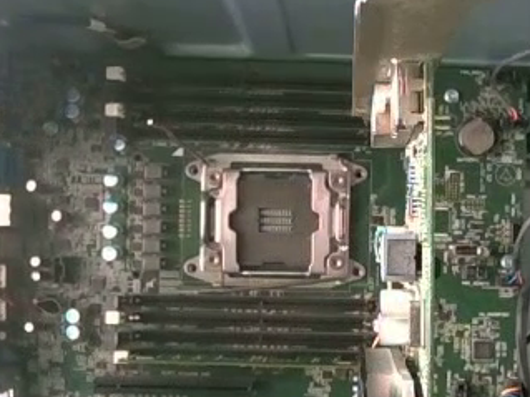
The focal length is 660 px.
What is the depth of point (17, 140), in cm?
36.8
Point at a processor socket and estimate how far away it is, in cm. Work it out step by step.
Location: (274, 223)
Edge pixels: (201, 220), (349, 220)
Span in pixels = 349 - 201 = 148 px
Actual span ≈ 8.4 cm
Distance from the camera = focal length · actual span / span in pixels = 660 · 8.4 / 148 = 37.5 cm
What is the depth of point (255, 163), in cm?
37.1
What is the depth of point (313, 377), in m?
0.377
